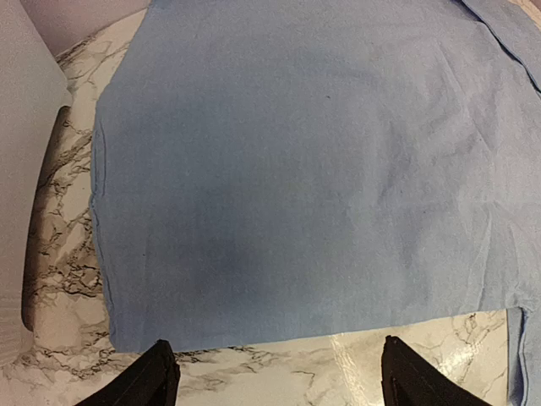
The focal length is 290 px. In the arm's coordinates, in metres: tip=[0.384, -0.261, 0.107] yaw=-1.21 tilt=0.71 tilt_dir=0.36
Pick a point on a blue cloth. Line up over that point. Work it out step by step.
Blue cloth: pixel (316, 168)
Where the gripper would land: (279, 324)
Error right in the image ≈ 0.030 m
Error up in the image ≈ 0.115 m
Image right, in the arm's axes = (cos(yaw), sin(yaw)) = (cos(-1.21), sin(-1.21)) = (0.353, -0.936)
Image up, in the arm's axes = (-sin(yaw), cos(yaw)) = (0.936, 0.353)
Move = error right * image right + error up * image up = 0.030 * (0.353, -0.936) + 0.115 * (0.936, 0.353) = (0.118, 0.013) m
Goal = tip + move = (0.384, -0.261) + (0.118, 0.013) = (0.502, -0.248) m
Distance to move = sqrt(0.118^2 + 0.013^2) = 0.119 m
Already lined up (within 0.02 m)? 0.119 >= 0.02, so no
